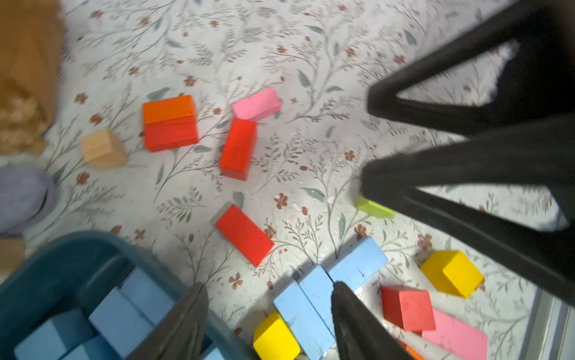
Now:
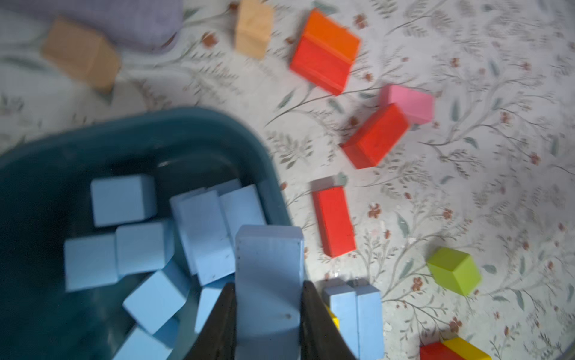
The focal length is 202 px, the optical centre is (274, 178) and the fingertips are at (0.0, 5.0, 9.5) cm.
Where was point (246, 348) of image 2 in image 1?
out of view
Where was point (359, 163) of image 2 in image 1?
[240, 176]
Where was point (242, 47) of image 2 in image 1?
[105, 166]
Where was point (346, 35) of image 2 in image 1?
[177, 101]
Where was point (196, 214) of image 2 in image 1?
[109, 317]
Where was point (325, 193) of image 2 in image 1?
[224, 219]
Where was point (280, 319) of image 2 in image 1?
out of view
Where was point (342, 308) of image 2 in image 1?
[292, 304]
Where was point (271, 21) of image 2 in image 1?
[113, 136]
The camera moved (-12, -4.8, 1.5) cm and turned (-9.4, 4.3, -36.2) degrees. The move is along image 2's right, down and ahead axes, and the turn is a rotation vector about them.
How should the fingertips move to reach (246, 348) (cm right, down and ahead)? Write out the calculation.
In image 1: out of view, so can't triangulate
Depth by eye ≈ 7.8 cm
Right of the camera ≈ -1.1 cm
Down from the camera ≈ 6.1 cm
From the fingertips = (right, down, depth) - fingertips = (-1.1, 6.1, 7.8) - (0.0, 5.0, 9.5) = (-1.1, 1.1, -1.7) cm
If I closed now, would that point be between the fingertips? yes
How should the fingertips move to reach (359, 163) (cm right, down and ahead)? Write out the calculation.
In image 1: (240, 176)
Lens distortion: small
With the camera's turn undone = (240, 176) rotated by (9.4, -4.3, 36.2) degrees = (243, 119)
Shift in x = 243 - 359 = -116 px
Pixels from centre = 243 - 274 = -31 px
Depth = (focal length × move right - pixels from centre × move ahead) / shift = (202 × (-12) - (-31) × 1.5) / (-116) = (-2424 - (-46.5)) / (-116) = -2377.5 / (-116) = 20.5 cm
Right of the camera ≈ 8.7 cm
Down from the camera ≈ -1.4 cm
From the fingertips = (right, down, depth) - fingertips = (8.7, -1.4, 20.5) - (0.0, 5.0, 9.5) = (8.7, -6.4, 11.0) cm
If I closed now, would that point be between the fingertips? no
